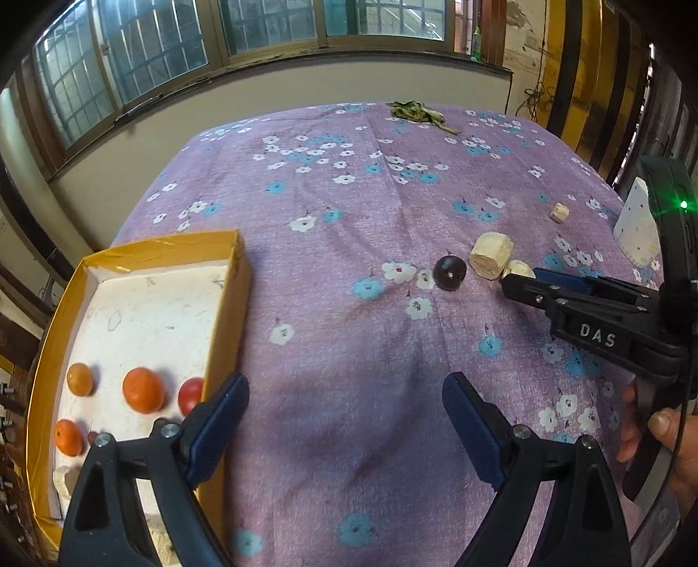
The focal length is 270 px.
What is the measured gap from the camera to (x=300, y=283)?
0.217 m

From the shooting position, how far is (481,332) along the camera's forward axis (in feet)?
0.591

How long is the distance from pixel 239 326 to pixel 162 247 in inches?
4.78

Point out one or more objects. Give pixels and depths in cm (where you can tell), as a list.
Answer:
- purple flowered cloth [349, 271]: 21.8 cm
- white dotted cup [637, 227]
- yellow-rimmed tray [235, 314]: 18.2 cm

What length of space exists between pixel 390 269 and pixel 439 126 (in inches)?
14.63

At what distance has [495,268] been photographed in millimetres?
189

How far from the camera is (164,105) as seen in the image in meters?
0.780

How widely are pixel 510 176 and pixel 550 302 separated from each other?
28.0 centimetres

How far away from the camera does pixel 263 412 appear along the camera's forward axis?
6.30 inches

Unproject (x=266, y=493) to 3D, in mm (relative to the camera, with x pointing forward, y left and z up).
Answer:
(129, 48, -119)

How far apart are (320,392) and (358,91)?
4.043ft

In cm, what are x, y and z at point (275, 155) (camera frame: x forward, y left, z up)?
(35.7, 10.6, 22.2)

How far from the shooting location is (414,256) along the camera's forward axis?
0.725 ft

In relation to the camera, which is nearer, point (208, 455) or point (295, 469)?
point (208, 455)

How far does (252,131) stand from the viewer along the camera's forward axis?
403mm

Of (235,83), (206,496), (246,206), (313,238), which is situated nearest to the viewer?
(206,496)

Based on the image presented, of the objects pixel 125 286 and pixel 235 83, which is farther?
pixel 235 83

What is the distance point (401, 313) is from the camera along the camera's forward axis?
0.194 m
